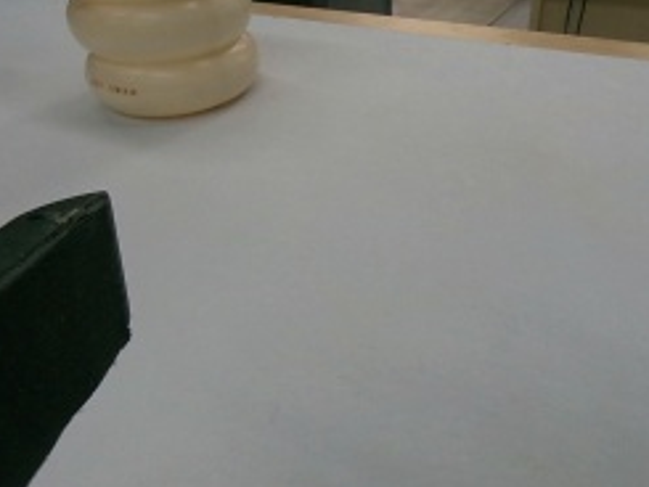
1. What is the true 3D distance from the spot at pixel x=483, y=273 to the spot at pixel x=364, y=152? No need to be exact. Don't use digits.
One hundred eight millimetres
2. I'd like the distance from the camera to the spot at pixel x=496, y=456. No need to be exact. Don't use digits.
One hundred fifty-three millimetres
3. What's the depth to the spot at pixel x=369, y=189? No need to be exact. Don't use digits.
Two hundred sixty-three millimetres
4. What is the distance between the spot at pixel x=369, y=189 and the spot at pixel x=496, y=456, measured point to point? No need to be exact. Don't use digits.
One hundred forty millimetres
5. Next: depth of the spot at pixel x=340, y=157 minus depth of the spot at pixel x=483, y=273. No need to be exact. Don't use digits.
Seventy-nine millimetres
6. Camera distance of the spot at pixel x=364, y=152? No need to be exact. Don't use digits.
Two hundred ninety-two millimetres
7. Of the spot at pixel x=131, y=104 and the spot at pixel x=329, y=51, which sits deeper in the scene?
The spot at pixel x=329, y=51
